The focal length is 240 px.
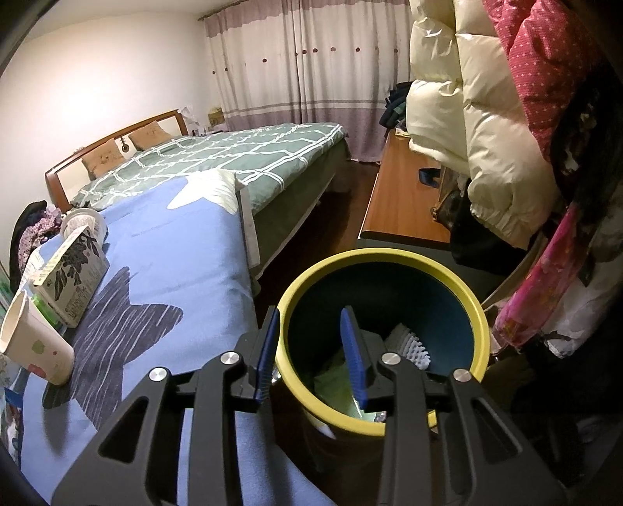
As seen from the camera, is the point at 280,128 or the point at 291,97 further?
the point at 291,97

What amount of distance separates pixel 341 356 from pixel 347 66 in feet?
9.484

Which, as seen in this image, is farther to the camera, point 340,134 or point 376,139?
point 376,139

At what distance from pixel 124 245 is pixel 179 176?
1118 millimetres

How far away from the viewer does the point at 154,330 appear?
17.6 centimetres

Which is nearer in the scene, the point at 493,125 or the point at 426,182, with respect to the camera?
the point at 493,125

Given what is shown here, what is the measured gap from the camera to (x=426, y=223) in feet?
1.904

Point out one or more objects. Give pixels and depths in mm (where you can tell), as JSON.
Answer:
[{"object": "yellow-rimmed trash bin", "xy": [460, 288], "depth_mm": 246}, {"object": "wooden bench", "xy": [405, 198], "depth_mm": 700}, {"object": "bed", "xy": [233, 159], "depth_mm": 1243}, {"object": "paper cup", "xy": [30, 343]}]

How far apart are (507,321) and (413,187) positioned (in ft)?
2.236

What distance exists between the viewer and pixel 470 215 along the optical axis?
295mm

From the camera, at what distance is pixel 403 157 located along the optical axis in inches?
41.54

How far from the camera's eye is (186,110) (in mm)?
2465

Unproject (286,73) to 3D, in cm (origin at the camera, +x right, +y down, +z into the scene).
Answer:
(-28.0, -224.3, 232.3)

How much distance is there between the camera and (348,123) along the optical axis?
97.88 inches

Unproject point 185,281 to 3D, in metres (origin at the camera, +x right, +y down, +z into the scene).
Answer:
(-0.128, 0.028, 0.224)

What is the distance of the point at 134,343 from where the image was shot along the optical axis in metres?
0.163

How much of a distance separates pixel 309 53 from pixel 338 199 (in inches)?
74.76

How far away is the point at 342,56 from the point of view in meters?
2.004
